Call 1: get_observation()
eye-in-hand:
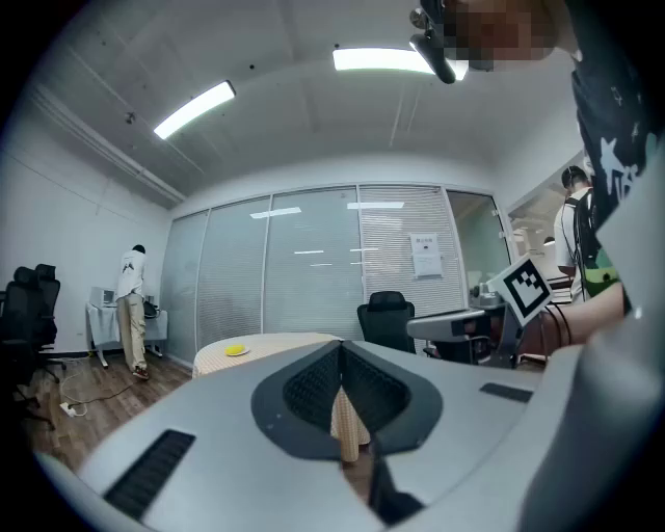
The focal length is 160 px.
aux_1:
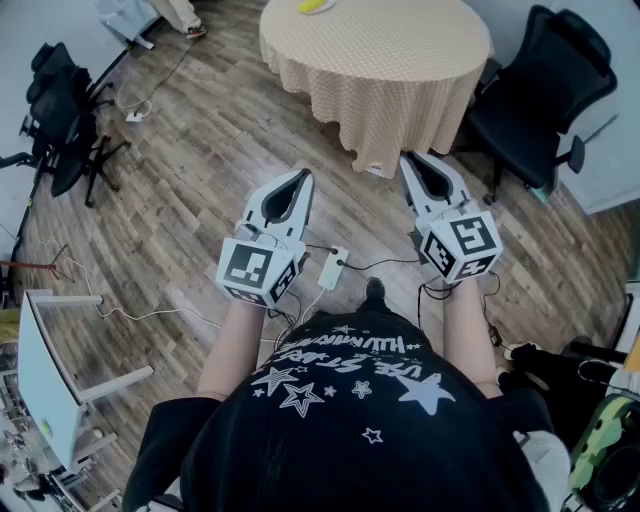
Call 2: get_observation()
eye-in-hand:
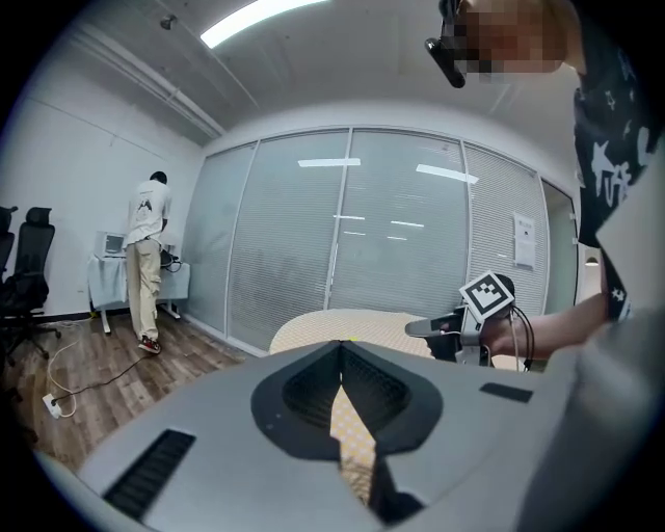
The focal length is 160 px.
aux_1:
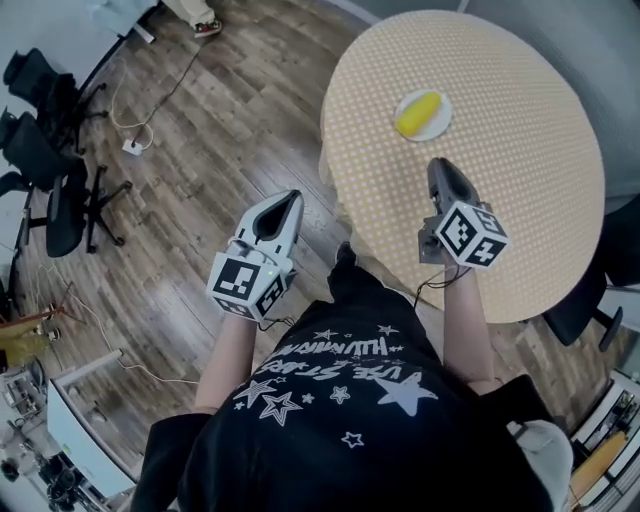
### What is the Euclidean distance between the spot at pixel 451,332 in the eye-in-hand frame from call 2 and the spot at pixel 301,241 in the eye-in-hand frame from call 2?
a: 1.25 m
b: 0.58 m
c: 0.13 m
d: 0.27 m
a: 1.25 m

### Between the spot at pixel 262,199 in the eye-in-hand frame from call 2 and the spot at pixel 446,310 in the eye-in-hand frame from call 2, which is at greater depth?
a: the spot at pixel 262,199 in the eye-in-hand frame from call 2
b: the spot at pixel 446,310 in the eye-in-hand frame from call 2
a: the spot at pixel 262,199 in the eye-in-hand frame from call 2

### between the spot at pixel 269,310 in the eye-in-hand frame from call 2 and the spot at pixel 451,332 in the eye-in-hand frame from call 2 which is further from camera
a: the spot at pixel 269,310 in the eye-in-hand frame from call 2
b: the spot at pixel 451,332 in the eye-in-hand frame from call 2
a: the spot at pixel 269,310 in the eye-in-hand frame from call 2

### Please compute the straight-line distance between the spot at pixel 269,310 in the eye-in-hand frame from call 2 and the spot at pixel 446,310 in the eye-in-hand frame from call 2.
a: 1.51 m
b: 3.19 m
a: 1.51 m

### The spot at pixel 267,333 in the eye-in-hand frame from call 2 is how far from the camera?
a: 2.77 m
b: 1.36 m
b: 1.36 m

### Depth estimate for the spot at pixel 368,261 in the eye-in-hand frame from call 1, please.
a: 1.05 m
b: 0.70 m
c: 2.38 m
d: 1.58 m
d: 1.58 m

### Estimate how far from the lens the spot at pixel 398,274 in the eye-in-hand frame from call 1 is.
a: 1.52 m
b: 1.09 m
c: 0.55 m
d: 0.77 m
a: 1.52 m

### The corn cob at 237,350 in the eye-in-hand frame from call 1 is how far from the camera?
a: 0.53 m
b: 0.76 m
b: 0.76 m

